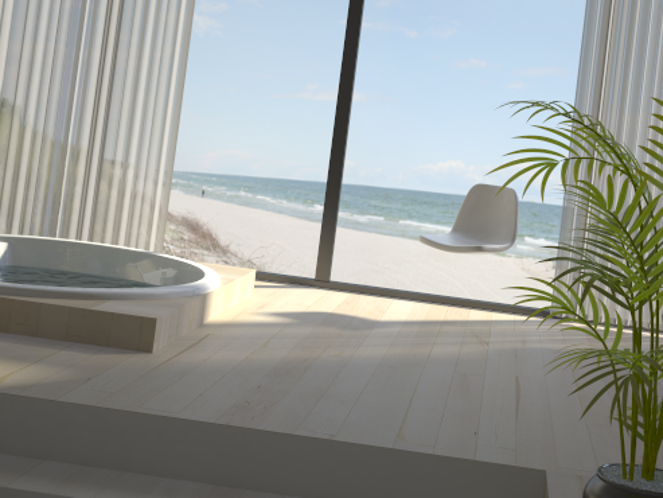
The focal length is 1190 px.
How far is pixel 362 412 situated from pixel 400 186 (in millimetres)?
12917

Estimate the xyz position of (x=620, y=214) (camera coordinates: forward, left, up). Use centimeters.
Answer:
(616, -151, 17)

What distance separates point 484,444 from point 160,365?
1213 millimetres

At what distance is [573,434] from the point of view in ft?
12.7

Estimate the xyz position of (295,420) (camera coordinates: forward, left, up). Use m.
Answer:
(3.68, 0.10, -0.50)

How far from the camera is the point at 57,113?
21.6ft

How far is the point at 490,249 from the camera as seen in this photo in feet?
18.8

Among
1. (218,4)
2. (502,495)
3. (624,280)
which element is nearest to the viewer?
(624,280)

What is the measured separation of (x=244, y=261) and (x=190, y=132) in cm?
193

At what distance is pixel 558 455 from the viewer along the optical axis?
360 cm

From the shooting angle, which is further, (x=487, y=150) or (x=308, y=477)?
(x=487, y=150)

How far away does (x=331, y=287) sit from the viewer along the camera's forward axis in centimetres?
650

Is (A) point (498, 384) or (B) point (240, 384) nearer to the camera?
(B) point (240, 384)

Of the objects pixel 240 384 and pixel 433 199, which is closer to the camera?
pixel 240 384

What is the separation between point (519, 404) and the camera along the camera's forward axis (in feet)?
13.9

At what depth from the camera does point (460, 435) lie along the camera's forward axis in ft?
12.2

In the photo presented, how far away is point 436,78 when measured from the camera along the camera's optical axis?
16.5 metres

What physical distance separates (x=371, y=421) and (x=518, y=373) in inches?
46.5

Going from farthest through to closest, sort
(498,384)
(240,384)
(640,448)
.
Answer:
(498,384), (240,384), (640,448)

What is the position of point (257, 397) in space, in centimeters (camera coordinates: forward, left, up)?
(392, 23, -46)

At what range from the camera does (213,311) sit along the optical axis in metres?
5.24

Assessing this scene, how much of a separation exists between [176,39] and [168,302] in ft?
6.90

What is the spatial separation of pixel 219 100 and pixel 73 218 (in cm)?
995
